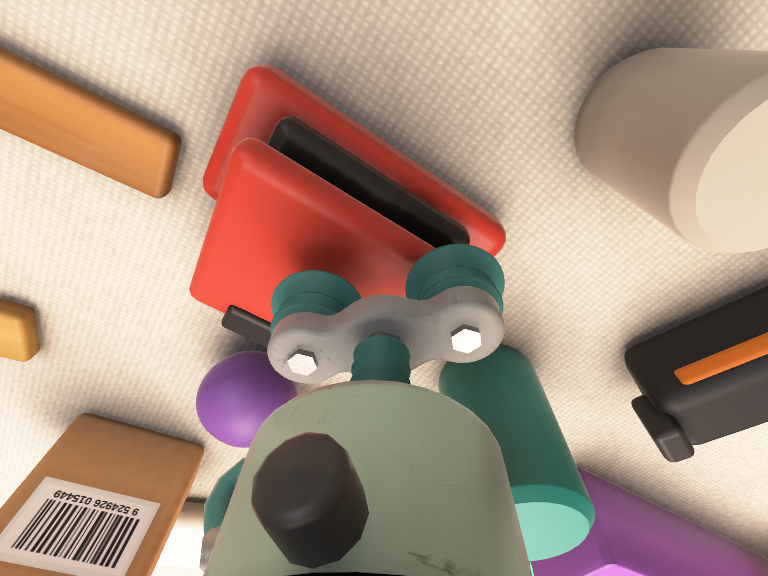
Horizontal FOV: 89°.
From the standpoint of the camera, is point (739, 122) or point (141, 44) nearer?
point (739, 122)

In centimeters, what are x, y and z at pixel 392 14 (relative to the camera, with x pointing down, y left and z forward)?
(-10.6, -0.3, 15.0)

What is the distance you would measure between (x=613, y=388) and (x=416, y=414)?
0.810ft

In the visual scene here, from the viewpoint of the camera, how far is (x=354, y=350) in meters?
0.11

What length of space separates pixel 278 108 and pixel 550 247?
0.15m

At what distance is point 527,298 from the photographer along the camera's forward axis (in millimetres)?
220

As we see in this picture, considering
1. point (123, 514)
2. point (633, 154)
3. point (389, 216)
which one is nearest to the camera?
point (633, 154)

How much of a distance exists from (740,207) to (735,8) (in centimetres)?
9.8

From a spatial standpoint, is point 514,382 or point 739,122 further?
point 514,382

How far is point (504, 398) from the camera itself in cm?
20.0

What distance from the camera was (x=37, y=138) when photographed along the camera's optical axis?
16.6cm

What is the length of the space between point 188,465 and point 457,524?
288 mm

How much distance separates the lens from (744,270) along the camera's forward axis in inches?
8.16

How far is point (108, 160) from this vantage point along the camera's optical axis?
0.17 metres

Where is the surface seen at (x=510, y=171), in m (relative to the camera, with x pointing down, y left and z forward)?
(-0.054, -0.059, 0.182)

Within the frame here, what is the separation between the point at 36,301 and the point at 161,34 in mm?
174

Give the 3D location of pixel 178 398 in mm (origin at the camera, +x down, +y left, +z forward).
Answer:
(77, 143, 270)

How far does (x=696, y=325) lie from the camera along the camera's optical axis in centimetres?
21.4

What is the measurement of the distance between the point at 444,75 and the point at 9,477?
452 mm

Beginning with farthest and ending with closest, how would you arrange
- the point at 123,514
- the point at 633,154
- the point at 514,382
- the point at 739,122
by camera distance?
the point at 123,514, the point at 514,382, the point at 633,154, the point at 739,122

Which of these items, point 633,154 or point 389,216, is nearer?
point 633,154

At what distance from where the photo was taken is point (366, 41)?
155 mm

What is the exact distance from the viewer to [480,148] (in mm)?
176
